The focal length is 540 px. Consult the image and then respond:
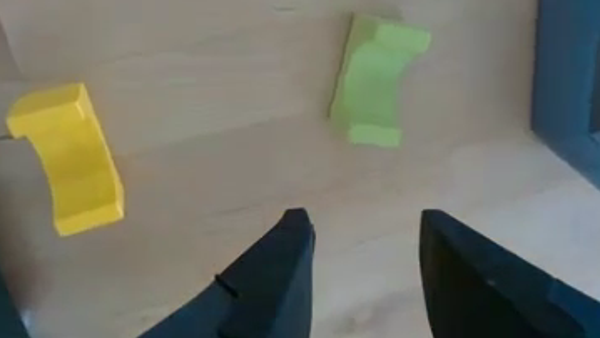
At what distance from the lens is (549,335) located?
0.06m

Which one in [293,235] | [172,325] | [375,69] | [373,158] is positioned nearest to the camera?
[172,325]

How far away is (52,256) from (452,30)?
0.24 meters

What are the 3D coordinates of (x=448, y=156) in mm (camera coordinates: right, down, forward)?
(92, -8, 335)

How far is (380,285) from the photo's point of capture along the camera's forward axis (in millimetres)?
358

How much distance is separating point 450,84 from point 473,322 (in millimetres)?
253

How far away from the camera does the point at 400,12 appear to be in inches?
11.22

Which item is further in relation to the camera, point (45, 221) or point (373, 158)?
point (373, 158)

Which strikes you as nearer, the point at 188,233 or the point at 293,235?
the point at 293,235

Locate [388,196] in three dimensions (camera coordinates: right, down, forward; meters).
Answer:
(0.054, 0.017, 0.332)

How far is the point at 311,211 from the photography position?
0.32m

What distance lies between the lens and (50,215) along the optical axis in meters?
0.27

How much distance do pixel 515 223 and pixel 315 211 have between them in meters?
0.15

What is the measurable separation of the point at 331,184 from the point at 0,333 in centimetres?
18.5

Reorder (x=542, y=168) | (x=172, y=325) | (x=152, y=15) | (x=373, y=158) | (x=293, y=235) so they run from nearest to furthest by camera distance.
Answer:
(x=172, y=325), (x=293, y=235), (x=152, y=15), (x=373, y=158), (x=542, y=168)

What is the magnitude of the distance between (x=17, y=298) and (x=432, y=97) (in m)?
0.25

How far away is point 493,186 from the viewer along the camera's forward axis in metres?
0.36

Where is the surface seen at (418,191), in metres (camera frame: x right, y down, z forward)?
(0.074, 0.014, 0.338)

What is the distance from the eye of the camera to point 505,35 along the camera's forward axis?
1.027 ft

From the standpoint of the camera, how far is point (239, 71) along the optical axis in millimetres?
269

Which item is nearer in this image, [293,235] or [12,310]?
[293,235]

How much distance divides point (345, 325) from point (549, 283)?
11.79 inches

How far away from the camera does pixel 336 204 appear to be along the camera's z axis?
1.052ft
